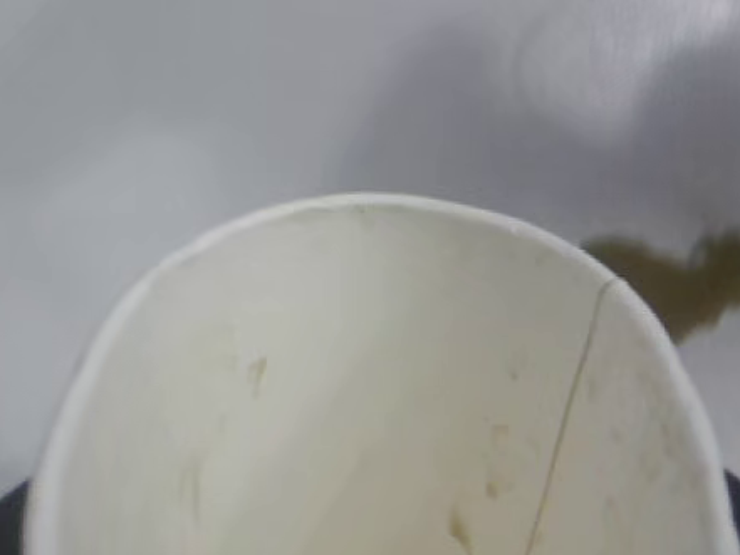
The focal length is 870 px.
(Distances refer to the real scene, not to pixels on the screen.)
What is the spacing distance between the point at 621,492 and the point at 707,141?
0.485 feet

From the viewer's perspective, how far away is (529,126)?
0.230 meters

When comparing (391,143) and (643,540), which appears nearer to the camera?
(643,540)

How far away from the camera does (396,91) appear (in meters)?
0.231

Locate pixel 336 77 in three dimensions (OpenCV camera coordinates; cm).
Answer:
(-0.9, -5.4, 23.2)

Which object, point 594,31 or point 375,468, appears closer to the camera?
point 375,468

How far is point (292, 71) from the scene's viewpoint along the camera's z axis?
233 millimetres

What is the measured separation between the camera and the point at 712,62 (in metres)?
0.227

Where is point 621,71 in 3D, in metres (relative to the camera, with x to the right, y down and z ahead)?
(0.066, -0.055, 0.228)

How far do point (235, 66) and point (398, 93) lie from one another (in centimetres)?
4.5

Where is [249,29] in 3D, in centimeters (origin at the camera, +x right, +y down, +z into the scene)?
(-3.2, -6.7, 23.3)

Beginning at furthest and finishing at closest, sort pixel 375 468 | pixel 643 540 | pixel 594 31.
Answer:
pixel 594 31 > pixel 375 468 > pixel 643 540

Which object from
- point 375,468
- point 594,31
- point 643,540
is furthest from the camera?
point 594,31

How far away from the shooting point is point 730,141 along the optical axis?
22.9 cm

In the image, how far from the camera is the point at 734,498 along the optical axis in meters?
0.094

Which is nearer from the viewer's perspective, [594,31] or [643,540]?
[643,540]

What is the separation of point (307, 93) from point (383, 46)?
0.078 ft

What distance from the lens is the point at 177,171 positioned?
0.238m

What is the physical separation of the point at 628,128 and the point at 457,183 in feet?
0.156

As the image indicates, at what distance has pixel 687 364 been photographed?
23.0 centimetres

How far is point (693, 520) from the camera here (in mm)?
90

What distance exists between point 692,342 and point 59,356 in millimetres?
173
